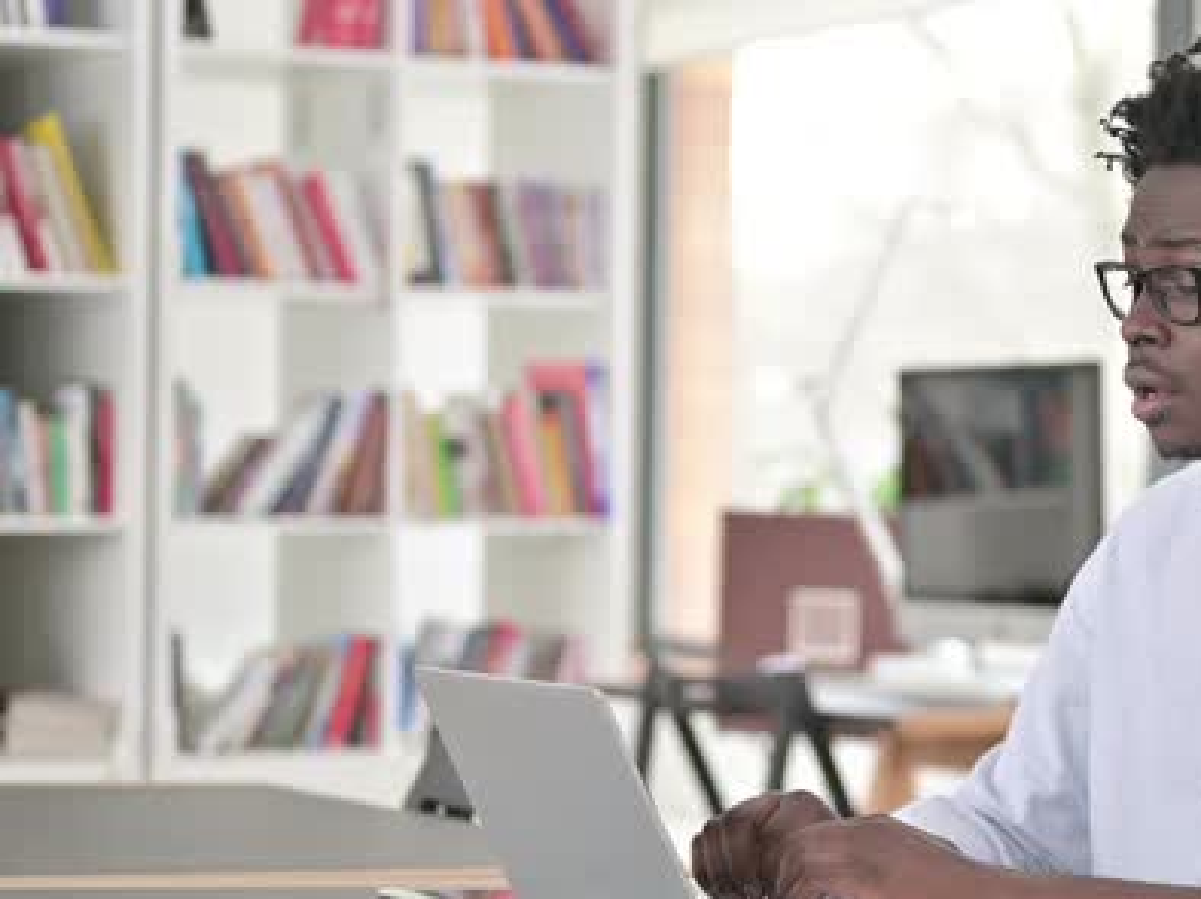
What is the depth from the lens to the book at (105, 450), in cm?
846.6
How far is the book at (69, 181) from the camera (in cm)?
837.9
